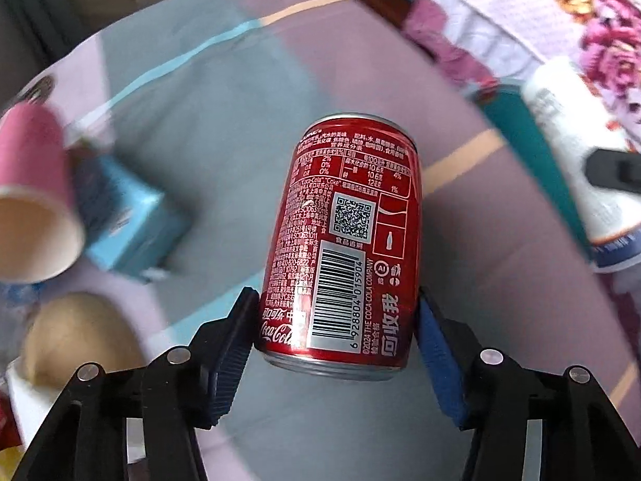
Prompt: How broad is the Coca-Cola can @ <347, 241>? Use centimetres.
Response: ~5.2 cm

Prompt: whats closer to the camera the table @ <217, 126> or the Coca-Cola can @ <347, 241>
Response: The Coca-Cola can

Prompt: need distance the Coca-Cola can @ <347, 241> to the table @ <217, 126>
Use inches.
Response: ~5.8 in

